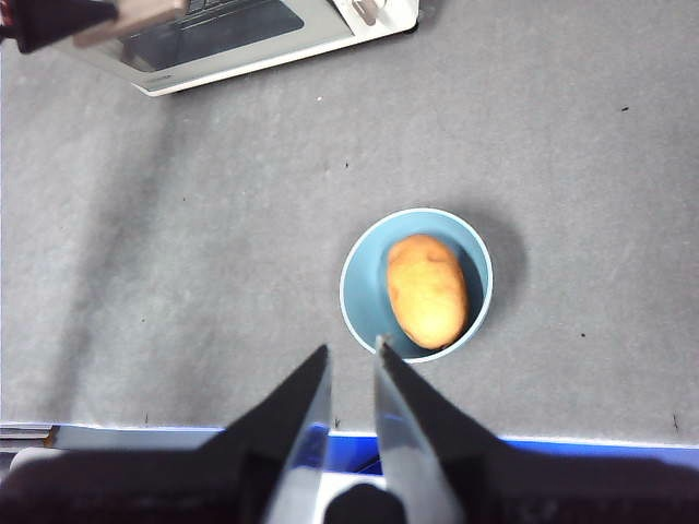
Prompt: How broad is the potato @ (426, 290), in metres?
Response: About 0.057m

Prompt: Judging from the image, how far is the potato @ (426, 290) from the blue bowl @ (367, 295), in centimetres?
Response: About 7.0cm

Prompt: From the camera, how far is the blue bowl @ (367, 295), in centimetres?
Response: About 41.1cm

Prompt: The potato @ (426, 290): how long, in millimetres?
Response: About 91mm

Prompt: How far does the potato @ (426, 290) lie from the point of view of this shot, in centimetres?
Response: About 35.5cm

